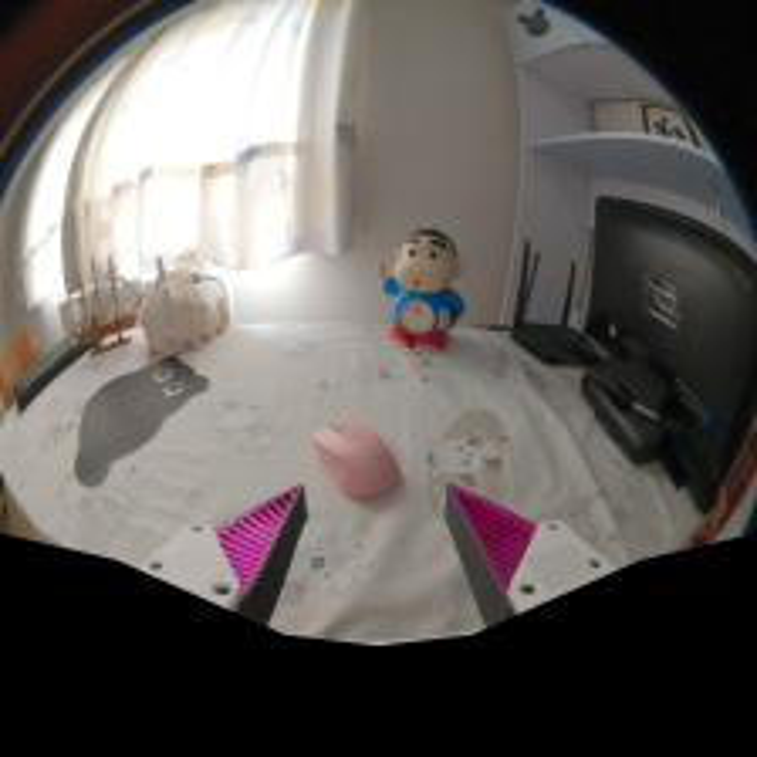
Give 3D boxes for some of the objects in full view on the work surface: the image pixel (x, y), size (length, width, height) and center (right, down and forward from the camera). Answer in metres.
1. pink computer mouse: [353, 454]; [0.085, 0.056, 0.038]; [-0.024, 0.082, 0.292] m

